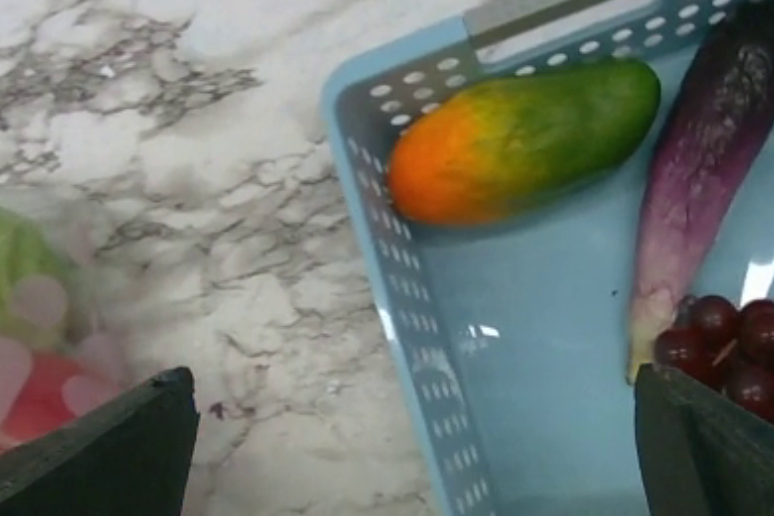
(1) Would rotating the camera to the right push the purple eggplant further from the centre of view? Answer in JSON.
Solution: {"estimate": "no"}
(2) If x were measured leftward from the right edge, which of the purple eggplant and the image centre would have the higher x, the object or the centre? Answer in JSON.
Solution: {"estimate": "the centre"}
